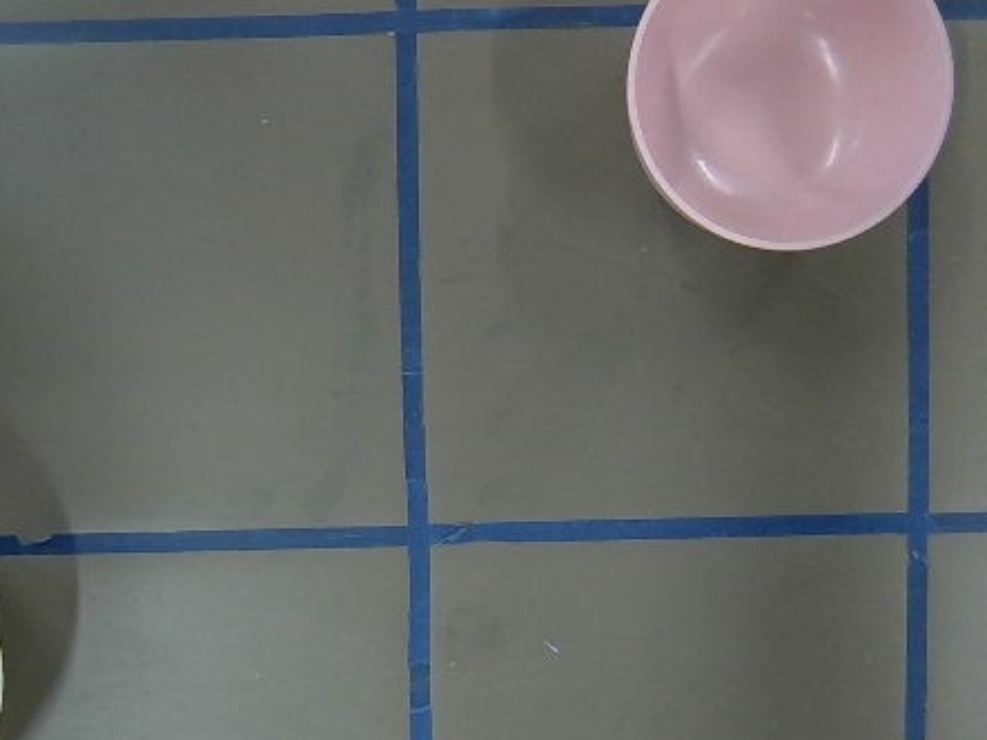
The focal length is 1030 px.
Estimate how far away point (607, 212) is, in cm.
48.3
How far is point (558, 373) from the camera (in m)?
0.486
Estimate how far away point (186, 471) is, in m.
0.490
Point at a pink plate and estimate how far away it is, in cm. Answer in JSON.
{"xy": [792, 59], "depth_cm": 46.8}
